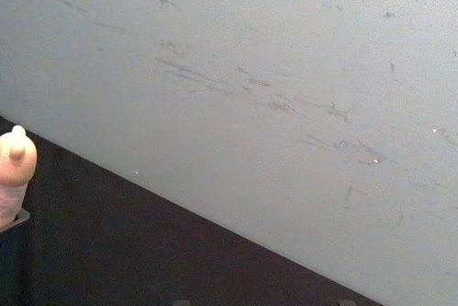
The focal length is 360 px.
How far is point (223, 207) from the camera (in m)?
0.46
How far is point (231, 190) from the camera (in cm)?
44.9
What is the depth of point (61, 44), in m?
0.45
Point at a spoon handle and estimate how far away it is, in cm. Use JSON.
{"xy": [5, 183], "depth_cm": 14.6}
